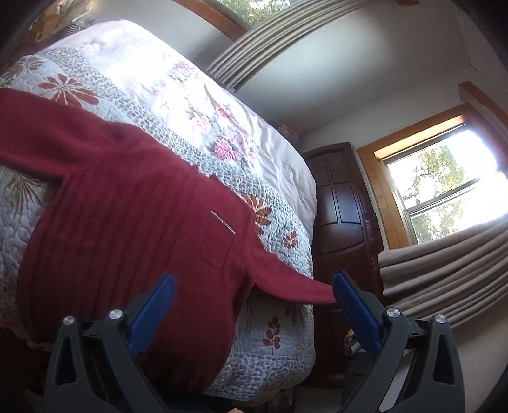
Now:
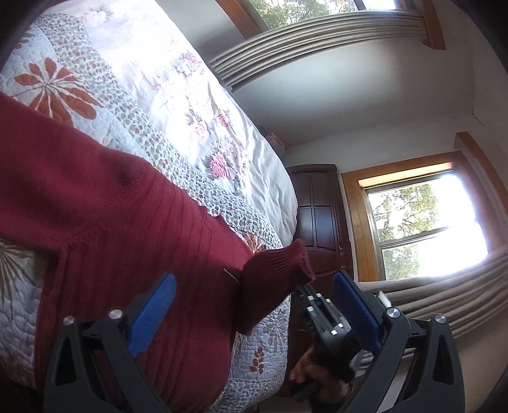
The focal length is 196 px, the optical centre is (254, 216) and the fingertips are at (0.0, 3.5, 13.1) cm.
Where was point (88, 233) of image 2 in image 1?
[86, 168]
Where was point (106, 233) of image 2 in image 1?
[101, 168]
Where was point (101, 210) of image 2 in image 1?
[98, 154]
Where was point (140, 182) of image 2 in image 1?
[131, 138]
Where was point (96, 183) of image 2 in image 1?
[95, 139]
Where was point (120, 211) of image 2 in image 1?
[113, 155]
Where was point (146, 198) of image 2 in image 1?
[135, 148]
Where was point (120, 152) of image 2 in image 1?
[116, 122]
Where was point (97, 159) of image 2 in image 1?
[98, 126]
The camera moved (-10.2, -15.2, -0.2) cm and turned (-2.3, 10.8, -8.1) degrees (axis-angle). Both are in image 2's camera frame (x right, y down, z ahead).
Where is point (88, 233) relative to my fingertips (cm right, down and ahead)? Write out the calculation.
Same point in image 1: (86, 168)
Lens distortion: too large to triangulate
Estimated depth ≈ 17.3 cm
Right of the camera ≈ -20.1 cm
Down from the camera ≈ 2.0 cm
Offset = (right, down, depth) - fingertips = (-20.1, 2.0, 17.3) - (0.0, 3.5, 13.1) = (-20.1, -1.5, 4.2) cm
Between the fingers? no
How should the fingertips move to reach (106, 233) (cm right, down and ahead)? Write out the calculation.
Same point in image 1: (101, 168)
Lens distortion: too large to triangulate
Estimated depth ≈ 19.5 cm
Right of the camera ≈ -18.6 cm
Down from the camera ≈ 2.1 cm
Offset = (right, down, depth) - fingertips = (-18.6, 2.1, 19.5) - (0.0, 3.5, 13.1) = (-18.6, -1.4, 6.4) cm
Between the fingers? no
